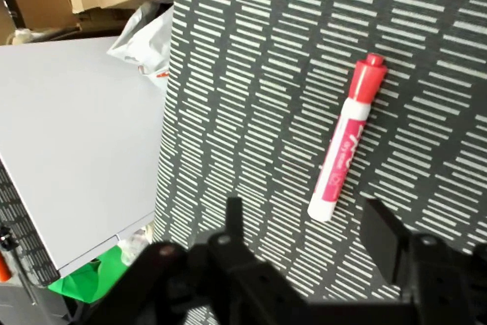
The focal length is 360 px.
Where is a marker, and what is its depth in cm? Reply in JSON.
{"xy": [371, 70], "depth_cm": 21.7}
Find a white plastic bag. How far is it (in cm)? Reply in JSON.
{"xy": [141, 47], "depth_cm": 72.3}
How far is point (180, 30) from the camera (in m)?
0.29
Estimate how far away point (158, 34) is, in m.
0.72
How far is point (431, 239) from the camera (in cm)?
12.4
